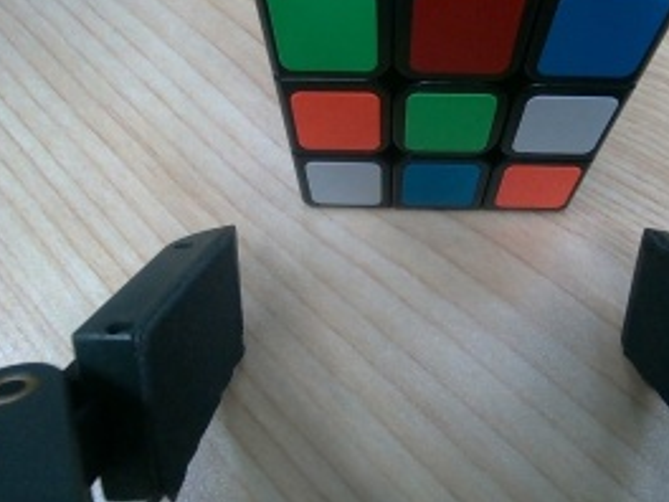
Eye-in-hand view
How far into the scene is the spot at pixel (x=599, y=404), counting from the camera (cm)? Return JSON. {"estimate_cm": 9.4}
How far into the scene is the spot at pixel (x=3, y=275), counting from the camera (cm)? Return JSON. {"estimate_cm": 11.6}
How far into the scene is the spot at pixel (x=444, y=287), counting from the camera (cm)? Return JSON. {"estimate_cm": 10.7}
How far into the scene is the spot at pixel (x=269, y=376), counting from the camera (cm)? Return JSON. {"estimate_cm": 10.2}
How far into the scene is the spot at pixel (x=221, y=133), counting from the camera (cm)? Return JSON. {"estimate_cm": 12.9}
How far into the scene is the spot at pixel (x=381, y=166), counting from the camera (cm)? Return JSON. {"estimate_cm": 9.2}
